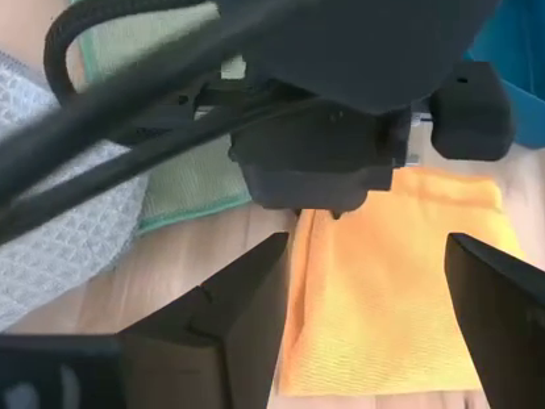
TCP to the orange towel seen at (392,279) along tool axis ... 14.8 cm.
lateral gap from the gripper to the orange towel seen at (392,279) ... Right: 3.2 cm.
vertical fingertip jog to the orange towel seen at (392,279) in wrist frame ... Down: 11.2 cm.
